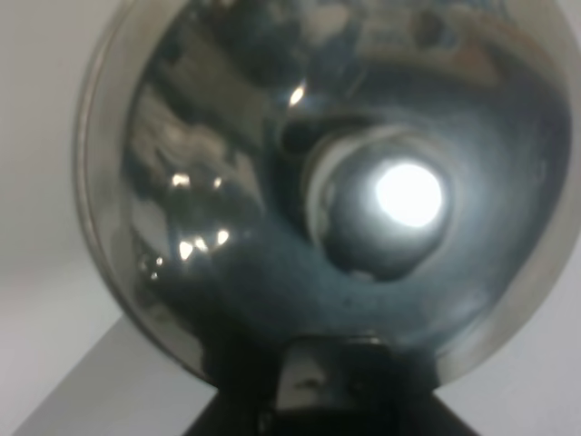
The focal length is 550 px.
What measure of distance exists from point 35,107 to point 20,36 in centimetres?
2.6

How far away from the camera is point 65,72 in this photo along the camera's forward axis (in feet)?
0.589

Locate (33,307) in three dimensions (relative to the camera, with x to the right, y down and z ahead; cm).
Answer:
(-11.8, 4.0, 25.5)

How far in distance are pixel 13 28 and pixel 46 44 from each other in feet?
0.039

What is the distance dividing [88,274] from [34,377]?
0.078 metres

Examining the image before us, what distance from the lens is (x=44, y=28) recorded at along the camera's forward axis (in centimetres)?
16.4

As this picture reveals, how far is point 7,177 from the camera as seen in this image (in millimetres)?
192

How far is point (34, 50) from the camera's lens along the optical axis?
0.166 metres

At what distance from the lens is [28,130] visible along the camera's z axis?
0.185m

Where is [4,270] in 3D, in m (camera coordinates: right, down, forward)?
(-0.115, 0.020, 0.224)

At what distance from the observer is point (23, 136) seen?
7.29 inches

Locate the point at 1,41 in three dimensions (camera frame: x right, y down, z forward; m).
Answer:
(-0.082, -0.050, 0.158)

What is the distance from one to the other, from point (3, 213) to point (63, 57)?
0.213ft

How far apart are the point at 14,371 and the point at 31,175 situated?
13.1 cm

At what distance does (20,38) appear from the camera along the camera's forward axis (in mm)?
161

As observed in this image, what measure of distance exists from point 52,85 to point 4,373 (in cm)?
16.7

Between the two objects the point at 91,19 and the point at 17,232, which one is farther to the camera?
the point at 17,232

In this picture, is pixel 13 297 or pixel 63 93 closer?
pixel 63 93

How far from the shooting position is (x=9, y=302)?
24.0 centimetres

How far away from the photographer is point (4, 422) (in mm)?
306
